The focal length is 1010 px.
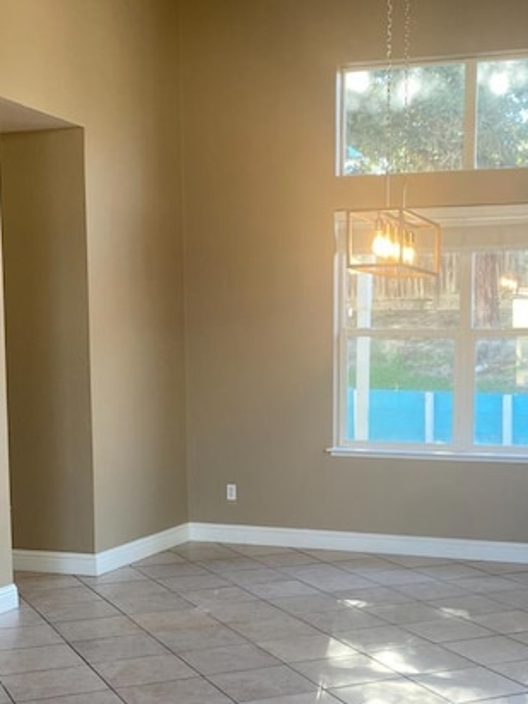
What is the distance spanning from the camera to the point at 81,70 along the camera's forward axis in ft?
18.5

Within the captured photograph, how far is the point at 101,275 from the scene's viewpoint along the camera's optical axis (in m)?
5.76

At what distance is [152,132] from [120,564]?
8.55ft

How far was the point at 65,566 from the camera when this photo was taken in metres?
5.73

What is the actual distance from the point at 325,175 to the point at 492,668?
11.1 ft

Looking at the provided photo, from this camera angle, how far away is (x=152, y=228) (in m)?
6.36

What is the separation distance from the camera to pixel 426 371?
20.3 ft

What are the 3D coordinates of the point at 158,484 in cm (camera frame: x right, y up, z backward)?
(-66, -83, -634)

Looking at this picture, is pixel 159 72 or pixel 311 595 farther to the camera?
pixel 159 72

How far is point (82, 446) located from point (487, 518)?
7.99ft

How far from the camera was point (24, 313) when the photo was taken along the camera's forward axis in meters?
5.82

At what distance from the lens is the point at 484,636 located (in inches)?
175

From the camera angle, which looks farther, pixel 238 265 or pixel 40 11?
pixel 238 265

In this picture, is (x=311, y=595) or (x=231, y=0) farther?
(x=231, y=0)

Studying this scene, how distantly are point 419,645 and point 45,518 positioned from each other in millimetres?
2450

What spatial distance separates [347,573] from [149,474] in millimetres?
1389

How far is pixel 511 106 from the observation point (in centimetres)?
601

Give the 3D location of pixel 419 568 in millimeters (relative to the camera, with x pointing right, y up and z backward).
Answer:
(915, -1270, -5839)

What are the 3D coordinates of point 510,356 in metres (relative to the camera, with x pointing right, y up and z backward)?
(1.45, -0.03, -5.97)

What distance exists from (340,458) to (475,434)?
854 mm

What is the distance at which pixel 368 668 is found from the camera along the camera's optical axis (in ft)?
13.2
